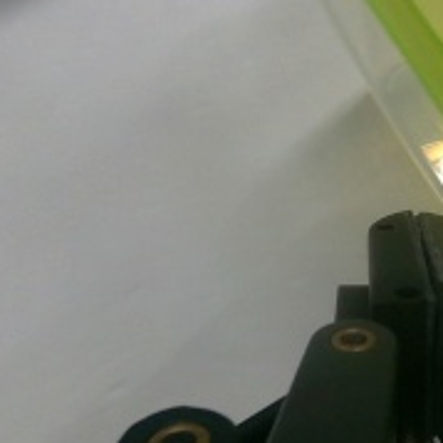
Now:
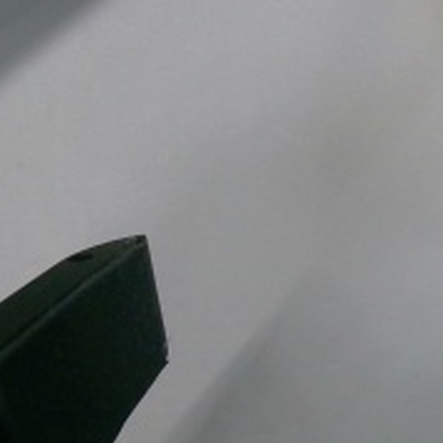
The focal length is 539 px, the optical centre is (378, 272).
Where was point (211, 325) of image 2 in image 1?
[372, 184]
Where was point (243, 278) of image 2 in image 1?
[401, 147]
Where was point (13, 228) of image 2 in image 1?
[166, 67]
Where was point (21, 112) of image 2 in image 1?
out of view
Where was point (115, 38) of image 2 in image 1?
out of view
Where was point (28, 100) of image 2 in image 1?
out of view
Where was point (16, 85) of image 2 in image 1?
out of view
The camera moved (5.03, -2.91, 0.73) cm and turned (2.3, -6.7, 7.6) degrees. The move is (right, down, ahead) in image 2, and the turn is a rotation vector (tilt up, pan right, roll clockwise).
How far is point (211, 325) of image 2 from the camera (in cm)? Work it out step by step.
In image 1: (372, 184)
Lens distortion: small
Corrected for the turn = (372, 184) rotated by (-2.3, 6.7, -7.6) degrees = (425, 203)
Shift in x = 425 − 211 = 214 px
Pixels from centre = 425 − 378 = 47 px
Depth = (focal length × move right − pixels from centre × move ahead) ÷ shift = (539 × 5.03 − 47 × 0.73) ÷ 214 = (2711.17 − 34.31) ÷ 214 = 2676.86 ÷ 214 = 12.5 cm
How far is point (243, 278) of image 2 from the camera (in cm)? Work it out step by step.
In image 1: (401, 147)
Lens distortion: small
Corrected for the turn = (401, 147) rotated by (-2.3, 6.7, -7.6) degrees = (449, 162)
Shift in x = 449 − 243 = 206 px
Pixels from centre = 449 − 378 = 71 px
Depth = (focal length × move right − pixels from centre × move ahead) ÷ shift = (539 × 5.03 − 71 × 0.73) ÷ 206 = (2711.17 − 51.83) ÷ 206 = 2659.34 ÷ 206 = 12.9 cm
